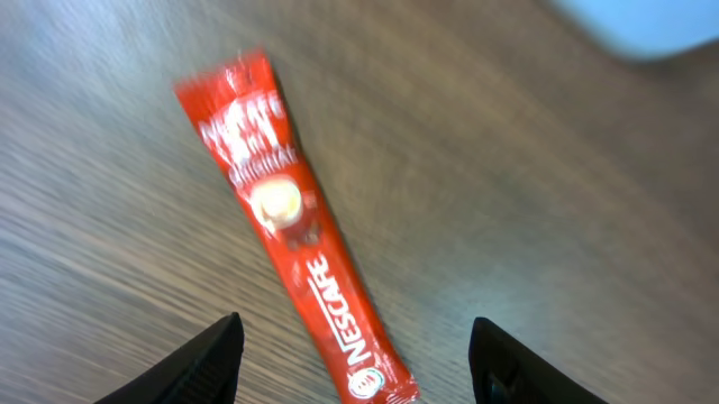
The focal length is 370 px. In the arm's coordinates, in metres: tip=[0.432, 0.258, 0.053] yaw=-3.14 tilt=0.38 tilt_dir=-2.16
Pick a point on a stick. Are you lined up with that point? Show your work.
Stick: pixel (298, 269)
Going straight down, the gripper lands at: (326, 270)
Offset right in the image ≈ -0.012 m
Offset up in the image ≈ 0.001 m
Image right, in the arm's axes = (cos(yaw), sin(yaw)) = (cos(-3.14), sin(-3.14)) = (-1.000, -0.002)
Image up, in the arm's axes = (-sin(yaw), cos(yaw)) = (0.002, -1.000)
Move = offset right × image right + offset up × image up = -0.012 × (-1.000, -0.002) + 0.001 × (0.002, -1.000) = (0.012, -0.001) m
Goal = tip + move = (0.432, 0.258) + (0.012, -0.001) = (0.444, 0.257) m
Distance to move = √(0.012² + (-0.001)²) = 0.012 m
Lined up (within 0.02 m)? 0.012 < 0.02, so yes
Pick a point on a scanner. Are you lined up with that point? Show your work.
Scanner: pixel (646, 23)
Going straight down, the gripper lands at: (326, 270)
Offset right in the image ≈ 0.150 m
Offset up in the image ≈ 0.110 m
Image right, in the arm's axes = (cos(yaw), sin(yaw)) = (cos(-3.14), sin(-3.14)) = (-1.000, -0.002)
Image up, in the arm's axes = (-sin(yaw), cos(yaw)) = (0.002, -1.000)
Move = offset right × image right + offset up × image up = 0.150 × (-1.000, -0.002) + 0.110 × (0.002, -1.000) = (-0.150, -0.110) m
Goal = tip + move = (0.432, 0.258) + (-0.150, -0.110) = (0.282, 0.148) m
Distance to move = √((-0.150)² + (-0.110)²) = 0.186 m
Lined up (within 0.02 m)? 0.186 ≥ 0.02, so no
